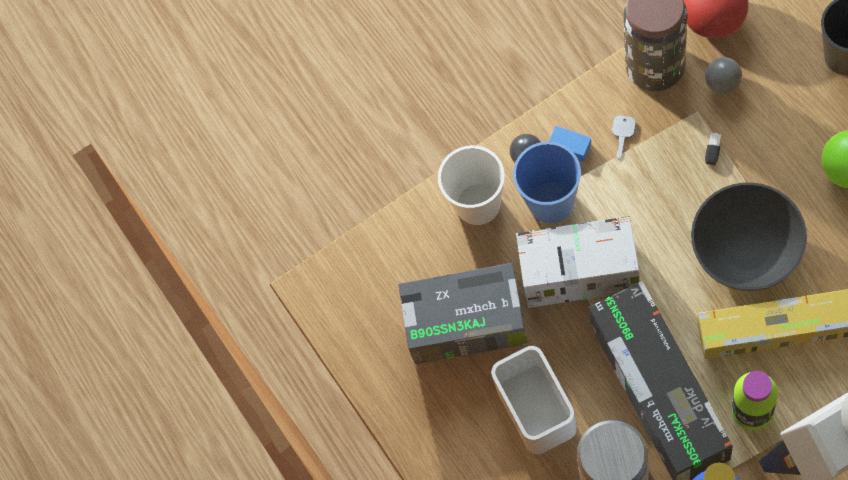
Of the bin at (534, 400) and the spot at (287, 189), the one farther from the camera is the spot at (287, 189).
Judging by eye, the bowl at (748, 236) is 2.13m from the camera.
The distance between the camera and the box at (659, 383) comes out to 2.02m.
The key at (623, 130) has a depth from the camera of 2.19m.
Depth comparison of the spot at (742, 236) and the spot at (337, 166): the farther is the spot at (337, 166).
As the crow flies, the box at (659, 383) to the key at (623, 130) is 0.33m.
